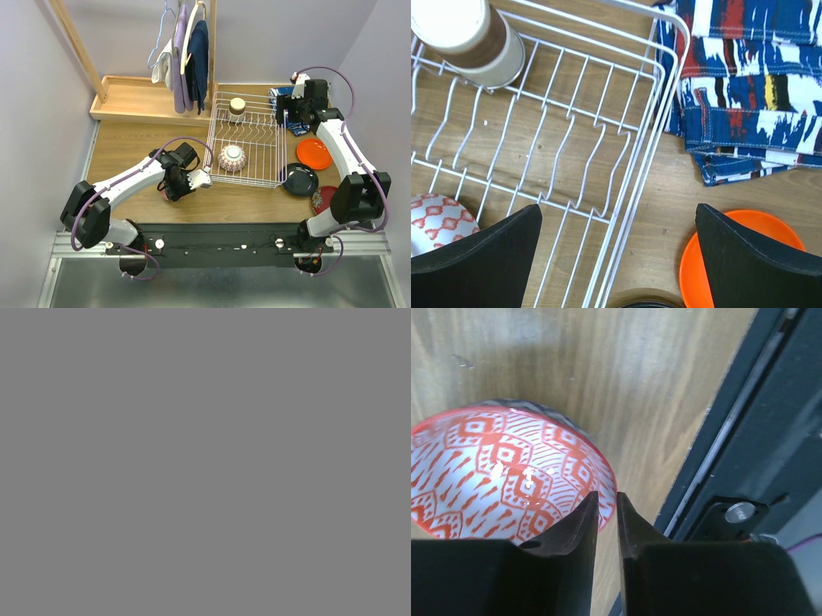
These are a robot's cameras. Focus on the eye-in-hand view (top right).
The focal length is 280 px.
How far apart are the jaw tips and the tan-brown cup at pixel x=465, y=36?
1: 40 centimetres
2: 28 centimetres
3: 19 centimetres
3

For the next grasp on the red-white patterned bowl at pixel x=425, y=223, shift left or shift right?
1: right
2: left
2

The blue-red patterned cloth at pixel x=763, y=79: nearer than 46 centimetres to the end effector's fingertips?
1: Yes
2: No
1

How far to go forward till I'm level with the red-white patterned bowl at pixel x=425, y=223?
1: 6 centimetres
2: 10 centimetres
1

